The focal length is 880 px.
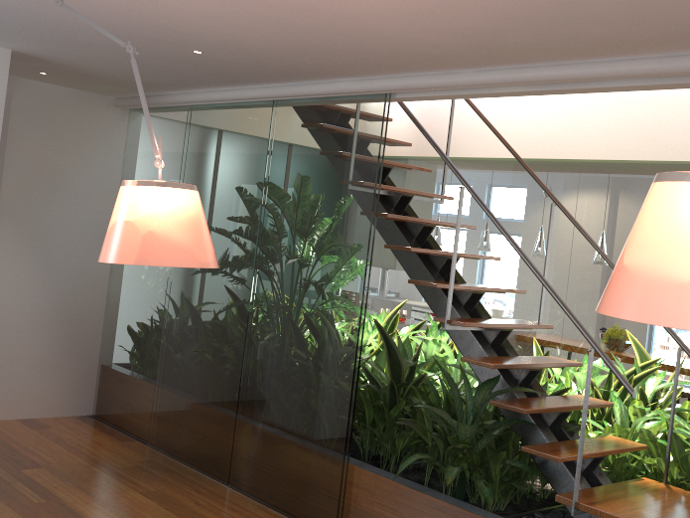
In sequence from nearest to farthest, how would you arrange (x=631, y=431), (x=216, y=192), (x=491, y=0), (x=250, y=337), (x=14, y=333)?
(x=491, y=0) → (x=631, y=431) → (x=250, y=337) → (x=216, y=192) → (x=14, y=333)

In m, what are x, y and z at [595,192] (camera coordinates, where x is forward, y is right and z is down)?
(6.37, 1.79, -0.48)

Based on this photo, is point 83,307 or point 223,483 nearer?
point 223,483

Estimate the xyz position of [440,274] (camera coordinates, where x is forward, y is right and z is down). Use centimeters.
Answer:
(489, 52, 9)

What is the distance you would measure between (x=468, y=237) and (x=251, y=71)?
121 inches

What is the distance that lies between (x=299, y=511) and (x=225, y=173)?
2052 mm

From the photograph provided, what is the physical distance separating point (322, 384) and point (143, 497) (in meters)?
1.17

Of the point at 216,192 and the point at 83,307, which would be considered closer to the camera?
the point at 216,192

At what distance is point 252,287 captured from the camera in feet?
16.9

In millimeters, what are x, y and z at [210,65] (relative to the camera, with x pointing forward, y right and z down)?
(4565, -706, -1019)

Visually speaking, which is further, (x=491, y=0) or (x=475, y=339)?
(x=475, y=339)

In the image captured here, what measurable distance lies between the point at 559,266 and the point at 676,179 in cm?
528

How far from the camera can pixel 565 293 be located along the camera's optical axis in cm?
650

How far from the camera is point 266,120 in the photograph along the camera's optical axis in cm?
517

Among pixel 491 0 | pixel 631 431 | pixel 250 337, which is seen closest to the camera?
pixel 491 0

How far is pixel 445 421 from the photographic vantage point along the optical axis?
4.65 m

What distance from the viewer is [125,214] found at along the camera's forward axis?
2.46 m

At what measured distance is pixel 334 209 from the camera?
15.4 feet

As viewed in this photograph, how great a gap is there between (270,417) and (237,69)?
6.32 feet

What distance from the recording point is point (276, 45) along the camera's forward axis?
12.7 feet

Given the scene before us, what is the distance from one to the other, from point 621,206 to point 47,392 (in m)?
4.26

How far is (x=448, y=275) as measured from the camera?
196 inches

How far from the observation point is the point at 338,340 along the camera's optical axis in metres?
4.61
